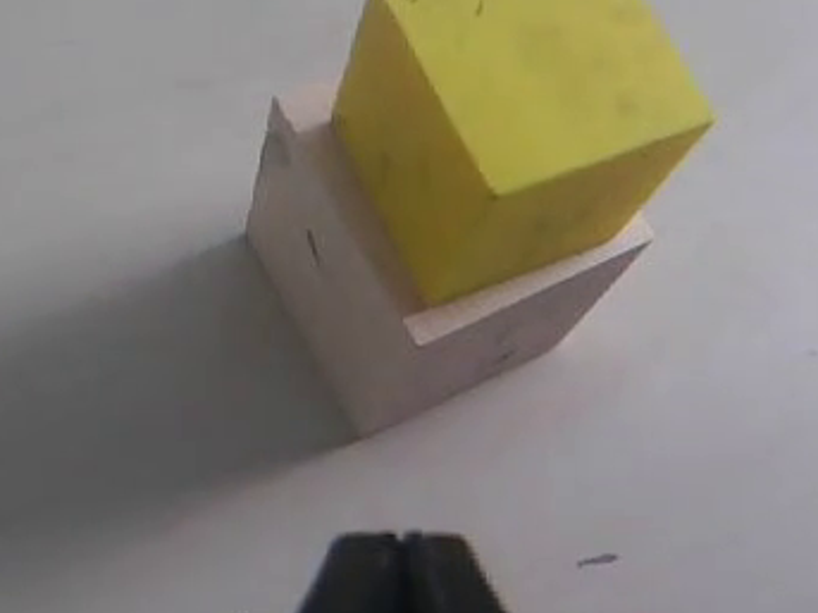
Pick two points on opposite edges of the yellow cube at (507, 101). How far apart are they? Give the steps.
Actual size ≈ 8.2 cm
Opposite edges: (358, 176), (659, 26)
Apparent size = sqrt((659 - 358)^2 + (176 - 26)^2) = 336 px
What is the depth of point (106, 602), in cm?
32.8
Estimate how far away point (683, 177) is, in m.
0.434
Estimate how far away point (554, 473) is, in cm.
37.2
